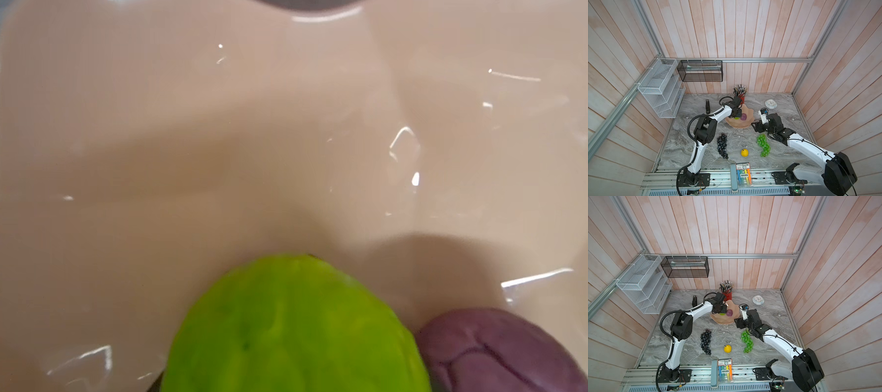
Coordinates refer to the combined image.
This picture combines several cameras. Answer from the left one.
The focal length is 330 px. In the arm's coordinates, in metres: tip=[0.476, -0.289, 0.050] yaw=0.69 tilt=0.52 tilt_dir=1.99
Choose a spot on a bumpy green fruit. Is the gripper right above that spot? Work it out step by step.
Bumpy green fruit: pixel (290, 373)
Where the gripper would land: (276, 335)
Gap right in the picture ≈ -0.004 m
Gap up in the picture ≈ 0.017 m, ignoring height (the point only appears below the landing spot because of the viewpoint)
Picture right, in the arm's axes = (cos(yaw), sin(yaw)) = (cos(0.69), sin(0.69)) = (0.771, 0.637)
Picture up, in the arm's axes = (-sin(yaw), cos(yaw)) = (-0.637, 0.771)
Move = gap right × picture right + gap up × picture up = -0.004 × (0.771, 0.637) + 0.017 × (-0.637, 0.771) = (-0.014, 0.011) m
Target = tip + move = (0.476, -0.289) + (-0.014, 0.011) = (0.462, -0.278) m
Length of the move = √((-0.014)² + 0.011²) = 0.018 m
Lined up (within 0.02 m)? 0.018 < 0.02, so yes
